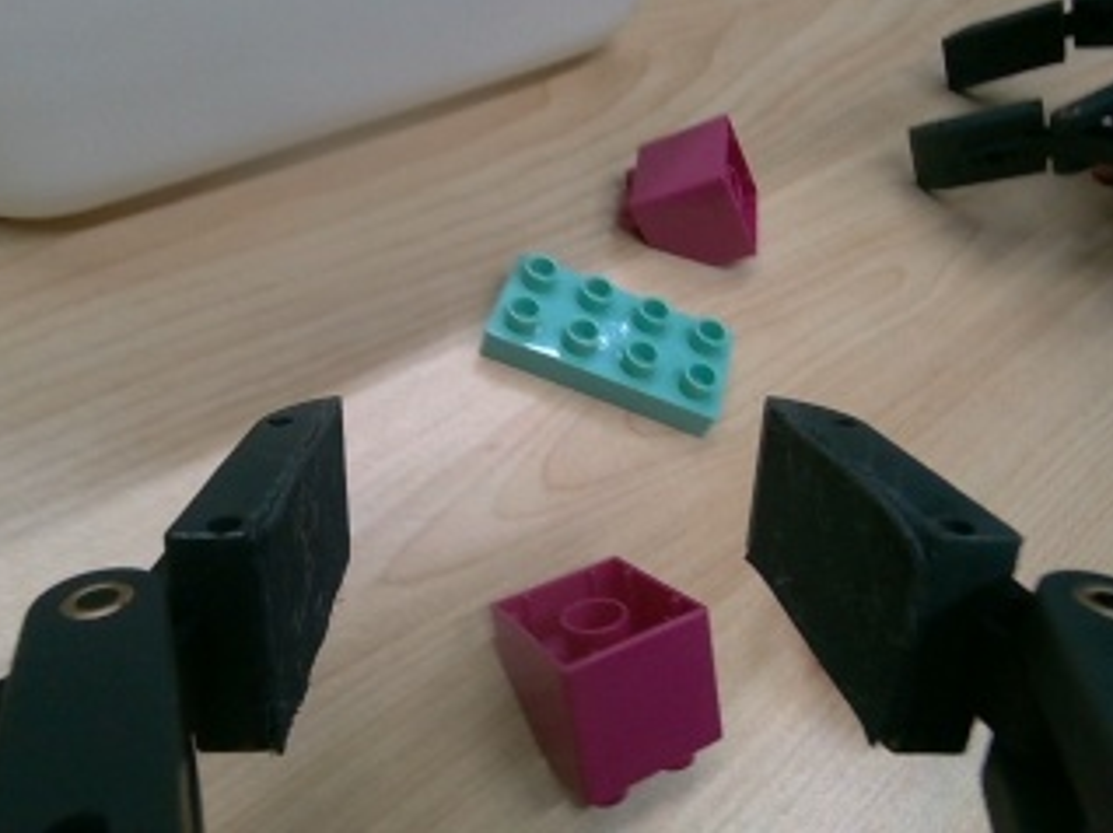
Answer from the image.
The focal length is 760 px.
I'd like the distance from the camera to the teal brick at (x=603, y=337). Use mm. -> 200 mm or so.
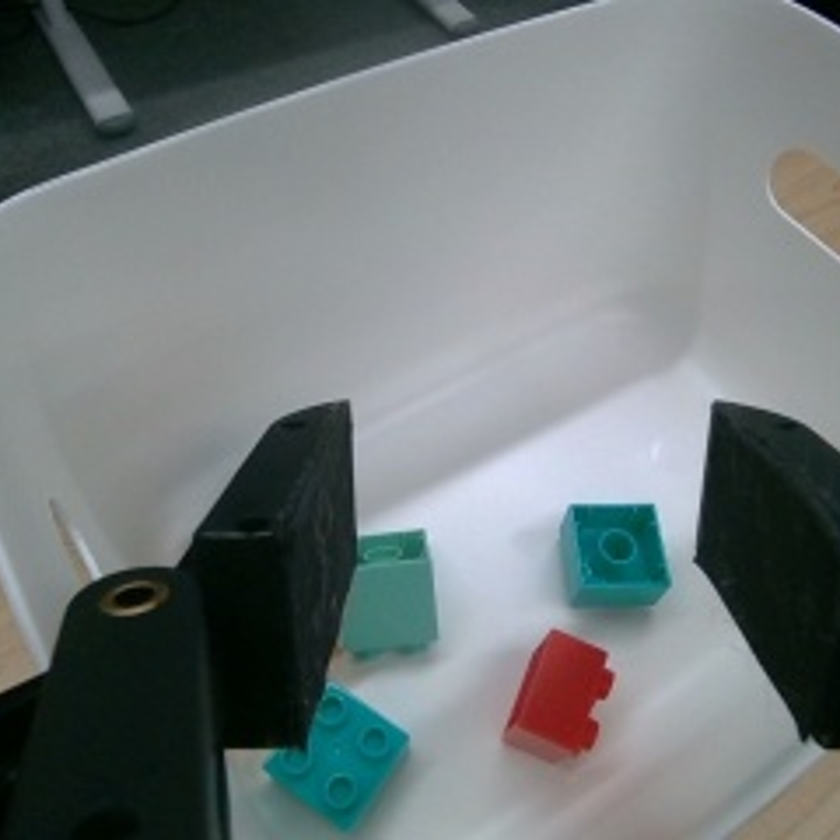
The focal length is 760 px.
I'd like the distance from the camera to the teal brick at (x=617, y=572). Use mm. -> 260 mm or so.
